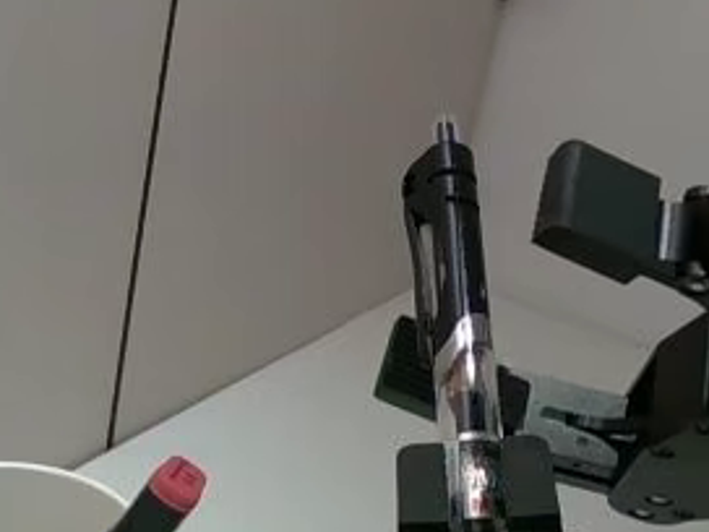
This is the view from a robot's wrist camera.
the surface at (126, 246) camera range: 53 centimetres
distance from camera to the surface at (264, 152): 61 centimetres
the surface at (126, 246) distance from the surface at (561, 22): 45 centimetres
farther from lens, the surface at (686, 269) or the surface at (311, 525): The surface at (311, 525)
